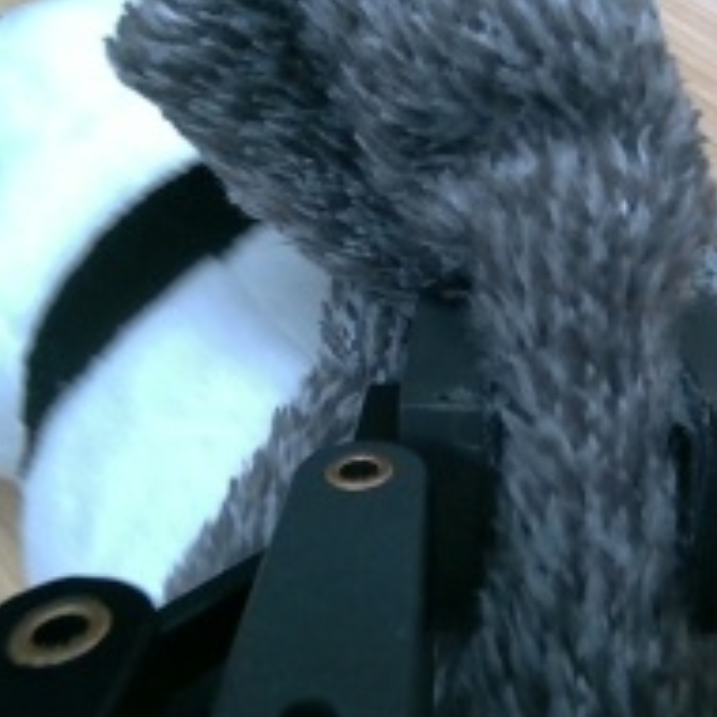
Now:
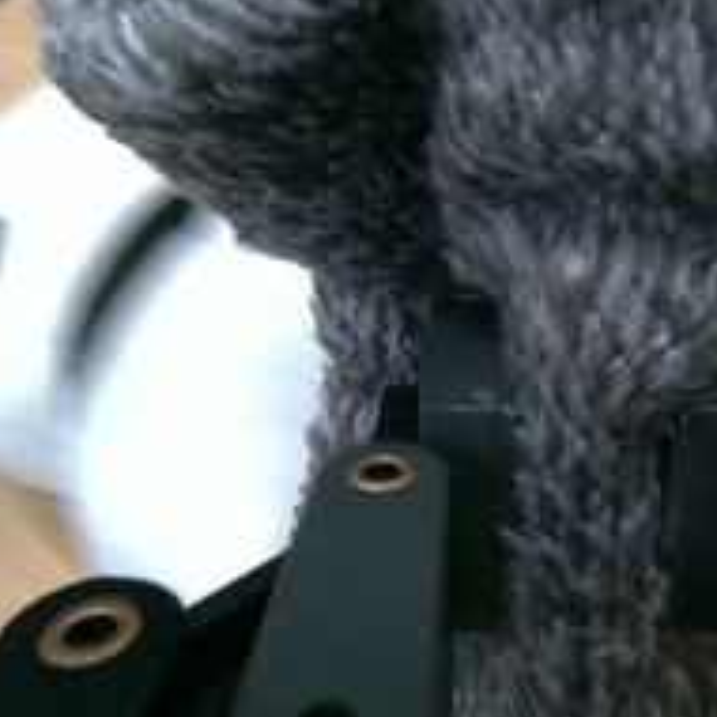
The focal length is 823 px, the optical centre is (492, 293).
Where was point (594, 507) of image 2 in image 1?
moved
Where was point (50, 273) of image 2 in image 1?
[34, 231]
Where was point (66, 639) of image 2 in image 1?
on the gripper
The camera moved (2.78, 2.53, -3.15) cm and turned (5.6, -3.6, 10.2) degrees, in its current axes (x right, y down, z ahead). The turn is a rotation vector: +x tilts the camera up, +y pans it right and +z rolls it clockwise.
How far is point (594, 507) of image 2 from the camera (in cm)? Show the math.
Same point in image 1: it moved, so can't triangulate
Depth by eye: about 7.4 cm
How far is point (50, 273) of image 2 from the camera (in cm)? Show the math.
Same point in image 1: (34, 231)
Lens distortion: small
With the camera's turn undone = (34, 231) rotated by (-5.6, 3.6, -10.2) degrees = (102, 387)
Parallax in y = 387 - 273 = 114 px
Pixels from centre = 387 - 293 = 94 px
Depth = (focal length * move down - pixels from centre * move ahead) / parallax = (823 * 2.53 - 94 * (-3.15)) / 114 = (2082.19 - (-296.1)) / 114 = 2378.29 / 114 = 20.9 cm
